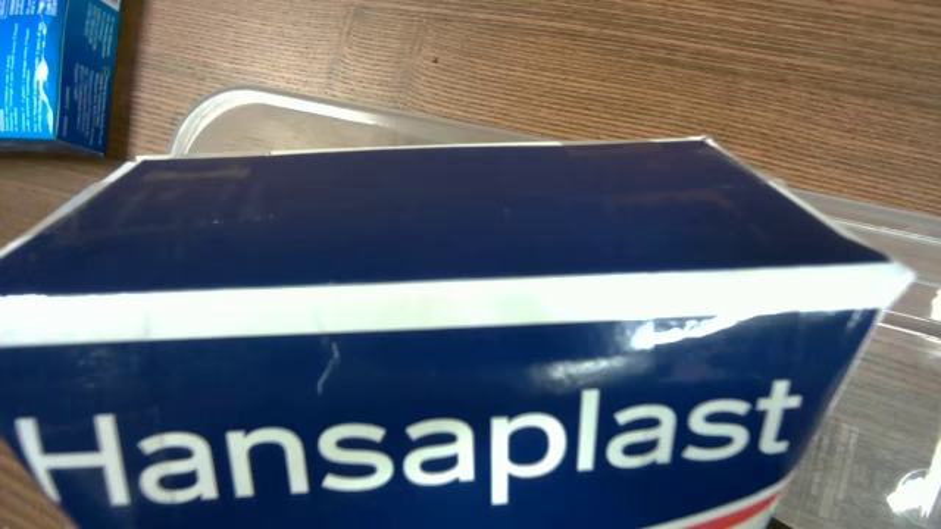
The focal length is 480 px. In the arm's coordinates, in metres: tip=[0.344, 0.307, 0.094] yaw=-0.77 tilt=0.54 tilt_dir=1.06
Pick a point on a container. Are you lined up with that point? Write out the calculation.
Container: at (868, 479)
Spot straight below the gripper: (505, 370)
Gap right in the picture ≈ 0.132 m
Gap up in the picture ≈ -0.036 m
Picture right, in the arm's axes = (cos(yaw), sin(yaw)) = (cos(-0.77), sin(-0.77)) = (0.718, -0.696)
Picture up, in the arm's axes = (-sin(yaw), cos(yaw)) = (0.696, 0.718)
Move = gap right * picture right + gap up * picture up = 0.132 * (0.718, -0.696) + (-0.036) * (0.696, 0.718) = (0.070, -0.118) m
Target = tip + move = (0.344, 0.307) + (0.070, -0.118) = (0.414, 0.189) m
Distance to move = sqrt(0.070^2 + (-0.118)^2) = 0.137 m
Lined up (within 0.02 m)? 0.137 >= 0.02, so no
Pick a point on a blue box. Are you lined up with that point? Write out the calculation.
Blue box: at (56, 31)
Spot straight below the gripper: (505, 370)
Gap right in the picture ≈ -0.201 m
Gap up in the picture ≈ 0.150 m
Picture right, in the arm's axes = (cos(yaw), sin(yaw)) = (cos(-0.77), sin(-0.77)) = (0.718, -0.696)
Picture up, in the arm's axes = (-sin(yaw), cos(yaw)) = (0.696, 0.718)
Move = gap right * picture right + gap up * picture up = -0.201 * (0.718, -0.696) + 0.150 * (0.696, 0.718) = (-0.040, 0.248) m
Target = tip + move = (0.344, 0.307) + (-0.040, 0.248) = (0.304, 0.555) m
Distance to move = sqrt((-0.040)^2 + 0.248^2) = 0.251 m
Lined up (within 0.02 m)? 0.251 >= 0.02, so no
